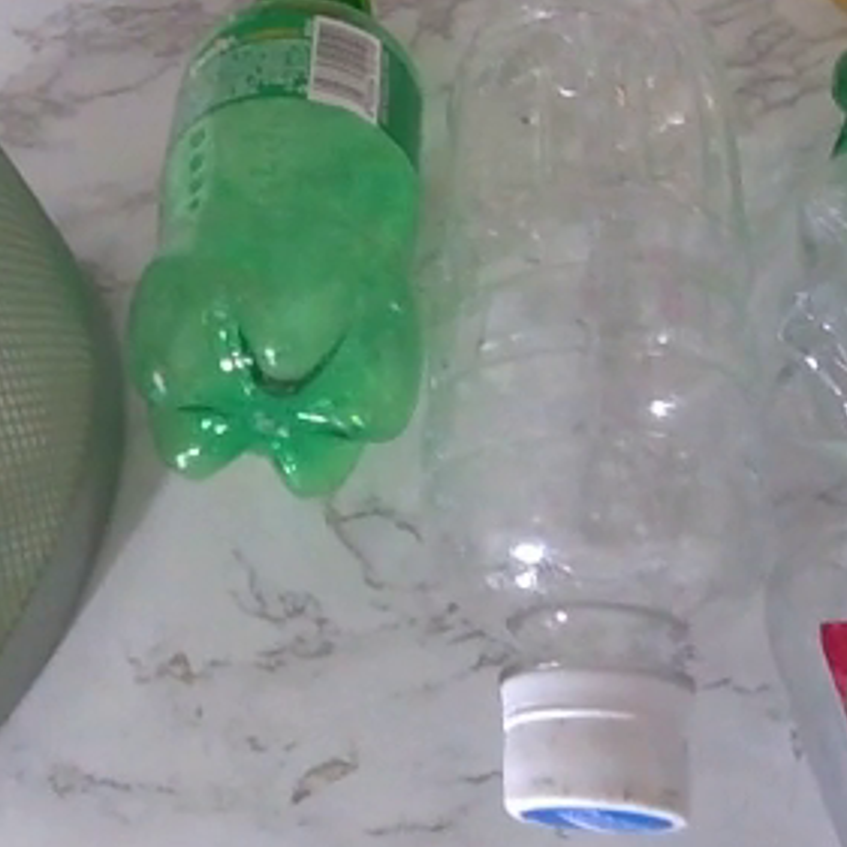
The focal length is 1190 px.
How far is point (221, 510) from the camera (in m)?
0.278
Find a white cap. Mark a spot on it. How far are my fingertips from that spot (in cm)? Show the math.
Where the fingertips would meet: pixel (365, 808), depth ≈ 9.3 cm
White cap: pixel (595, 739), depth ≈ 18.4 cm
Ahead = object depth - fingertip depth = 18.4 - 9.3 = 9.1 cm
Right of the fingertips ≈ 3.6 cm
Down from the fingertips ≈ 2.4 cm
Straight-line distance = sqrt(ahead^2 + right^2 + down^2) = sqrt(9.1^2 + 3.6^2 + 2.4^2) = 10.1 cm
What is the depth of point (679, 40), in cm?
24.7
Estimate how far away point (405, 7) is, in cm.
35.0
